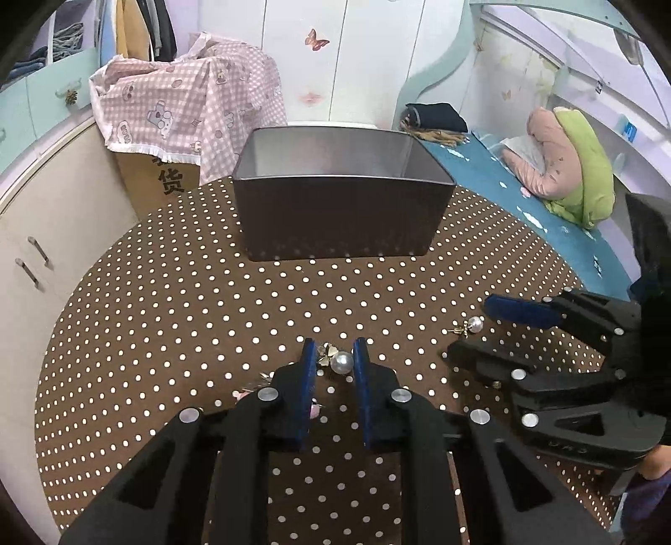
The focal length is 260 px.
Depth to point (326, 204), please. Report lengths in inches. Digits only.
6.1

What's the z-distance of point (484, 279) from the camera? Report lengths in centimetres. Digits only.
19.6

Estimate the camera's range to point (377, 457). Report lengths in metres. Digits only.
0.111

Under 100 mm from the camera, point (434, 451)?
Yes

